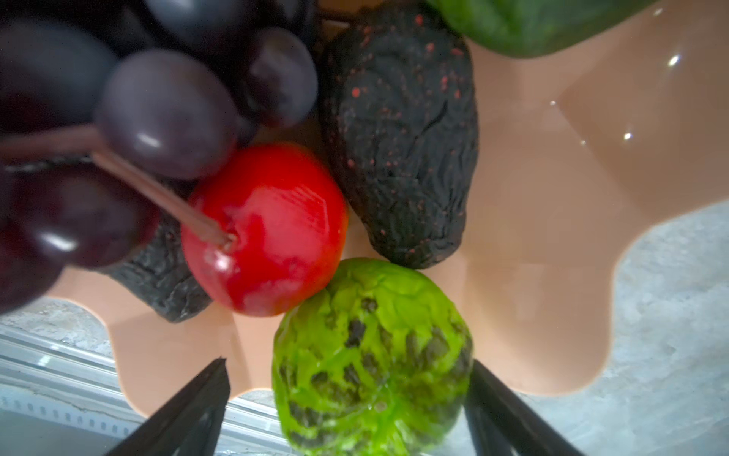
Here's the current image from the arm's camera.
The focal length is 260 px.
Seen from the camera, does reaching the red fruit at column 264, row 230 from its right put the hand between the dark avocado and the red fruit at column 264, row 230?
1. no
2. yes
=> 2. yes
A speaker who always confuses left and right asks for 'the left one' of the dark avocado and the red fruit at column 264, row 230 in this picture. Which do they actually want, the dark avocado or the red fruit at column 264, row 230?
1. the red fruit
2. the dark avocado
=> 2. the dark avocado
